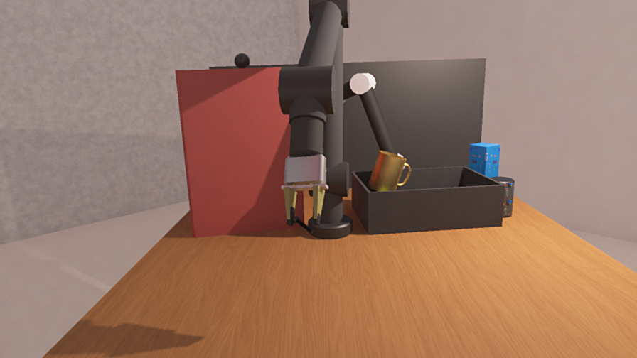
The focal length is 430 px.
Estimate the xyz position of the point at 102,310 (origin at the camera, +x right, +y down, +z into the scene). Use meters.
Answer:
(-0.413, 0.253, 0.817)

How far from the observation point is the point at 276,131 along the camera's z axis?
3.799 ft

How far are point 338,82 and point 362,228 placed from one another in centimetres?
41.1

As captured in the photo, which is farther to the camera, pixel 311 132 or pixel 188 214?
pixel 188 214

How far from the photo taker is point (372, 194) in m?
1.134

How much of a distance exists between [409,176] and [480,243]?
0.332m

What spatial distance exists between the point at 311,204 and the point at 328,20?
63.9 centimetres

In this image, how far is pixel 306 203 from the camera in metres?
1.467

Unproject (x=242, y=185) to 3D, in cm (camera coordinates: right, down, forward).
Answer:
(-21.0, 1.9, 117.2)

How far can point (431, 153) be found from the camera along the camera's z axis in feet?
6.009

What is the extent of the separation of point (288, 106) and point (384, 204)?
1.460 feet

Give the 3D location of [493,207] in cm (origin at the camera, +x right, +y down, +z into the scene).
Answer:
(48.2, 7.7, 117.6)

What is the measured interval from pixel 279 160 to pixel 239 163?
0.107m

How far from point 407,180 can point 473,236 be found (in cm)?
29.0

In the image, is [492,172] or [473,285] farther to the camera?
[492,172]

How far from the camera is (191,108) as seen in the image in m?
1.100

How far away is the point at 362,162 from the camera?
184.5 cm

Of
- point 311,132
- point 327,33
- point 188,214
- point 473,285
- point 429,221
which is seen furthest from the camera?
point 188,214

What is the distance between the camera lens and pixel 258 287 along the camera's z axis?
0.890 meters

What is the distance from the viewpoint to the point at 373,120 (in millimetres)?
1506

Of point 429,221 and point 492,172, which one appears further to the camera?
point 492,172

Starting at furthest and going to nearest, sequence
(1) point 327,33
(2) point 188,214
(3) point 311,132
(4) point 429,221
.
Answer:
(2) point 188,214
(4) point 429,221
(1) point 327,33
(3) point 311,132

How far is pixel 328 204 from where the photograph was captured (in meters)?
1.140
